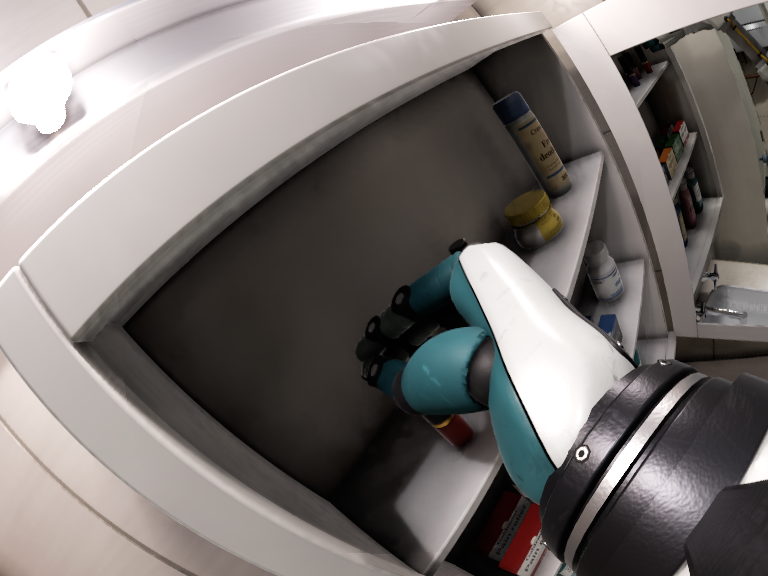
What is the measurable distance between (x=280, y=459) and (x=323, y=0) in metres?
0.35

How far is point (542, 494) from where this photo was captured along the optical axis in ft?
0.20

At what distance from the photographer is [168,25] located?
122 millimetres

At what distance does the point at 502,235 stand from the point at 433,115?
0.586 ft

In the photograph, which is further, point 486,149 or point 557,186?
point 486,149

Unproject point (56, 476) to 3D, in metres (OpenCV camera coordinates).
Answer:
(-0.236, 0.136, 0.133)

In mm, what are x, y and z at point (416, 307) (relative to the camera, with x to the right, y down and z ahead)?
(16, 9, 163)

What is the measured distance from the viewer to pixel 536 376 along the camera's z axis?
0.07 m

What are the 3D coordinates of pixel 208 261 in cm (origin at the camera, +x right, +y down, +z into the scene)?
(-12.7, -1.9, 22.2)

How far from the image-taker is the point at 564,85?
38.8 cm

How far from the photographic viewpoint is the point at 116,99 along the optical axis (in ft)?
0.36

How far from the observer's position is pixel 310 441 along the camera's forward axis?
0.811 ft

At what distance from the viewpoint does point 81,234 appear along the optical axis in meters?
0.06

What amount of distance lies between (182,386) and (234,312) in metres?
0.07

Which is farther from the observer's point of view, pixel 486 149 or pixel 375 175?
pixel 486 149

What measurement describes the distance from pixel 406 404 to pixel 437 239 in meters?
0.25

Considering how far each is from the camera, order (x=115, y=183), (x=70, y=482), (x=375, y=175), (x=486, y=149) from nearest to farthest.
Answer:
(x=115, y=183)
(x=70, y=482)
(x=375, y=175)
(x=486, y=149)

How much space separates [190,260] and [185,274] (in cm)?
1.1

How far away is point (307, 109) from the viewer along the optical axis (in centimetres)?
10.9

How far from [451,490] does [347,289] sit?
17.8cm

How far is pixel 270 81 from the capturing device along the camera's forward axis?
101 millimetres

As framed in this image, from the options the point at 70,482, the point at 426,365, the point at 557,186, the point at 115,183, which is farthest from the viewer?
the point at 557,186

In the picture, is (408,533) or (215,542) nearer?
(215,542)
